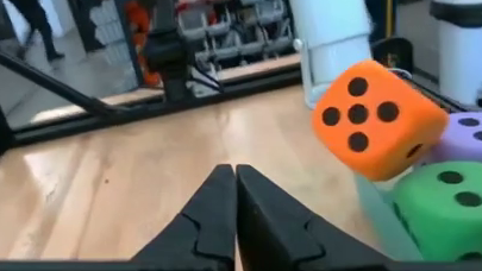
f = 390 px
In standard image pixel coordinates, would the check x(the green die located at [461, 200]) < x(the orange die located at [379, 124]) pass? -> No.
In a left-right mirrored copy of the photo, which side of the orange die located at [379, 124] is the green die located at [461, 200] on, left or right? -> Left.
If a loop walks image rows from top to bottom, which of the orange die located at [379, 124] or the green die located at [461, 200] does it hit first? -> The orange die.
